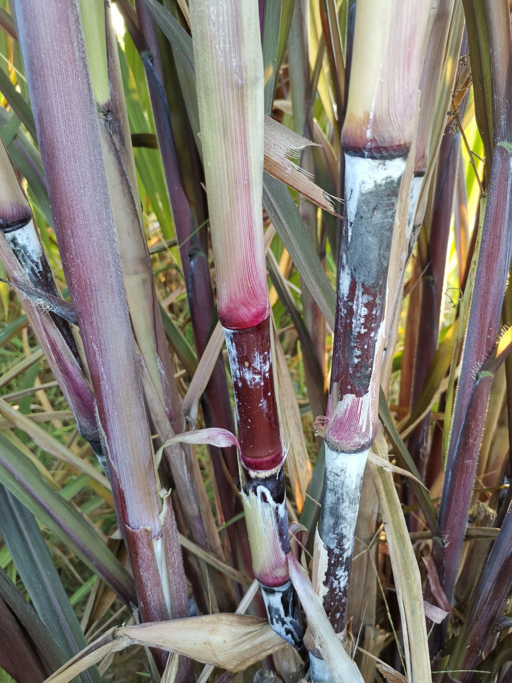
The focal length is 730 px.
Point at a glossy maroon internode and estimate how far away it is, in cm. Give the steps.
Position in the image: (254, 397)
Edge pixels: (248, 330), (263, 469)
Apparent size = sqrt((263 - 248)^2 + (469 - 330)^2) = 140 px
Real size ≈ 8.0 cm
Distance from the camera = focal length * real size / apparent size = 730 * 8.0 / 140 = 41.7 cm
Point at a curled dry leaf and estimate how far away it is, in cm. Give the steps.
Position in the image: (287, 167)
Edge pixels: (265, 117), (334, 215)
Apparent size = sqrt((334 - 265)^2 + (215 - 117)^2) = 120 px
Real size ≈ 6.3 cm
Distance from the camera = focal length * real size / apparent size = 730 * 6.3 / 120 = 38.3 cm
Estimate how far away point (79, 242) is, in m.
0.38
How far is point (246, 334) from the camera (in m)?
0.40
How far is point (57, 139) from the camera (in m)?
0.35
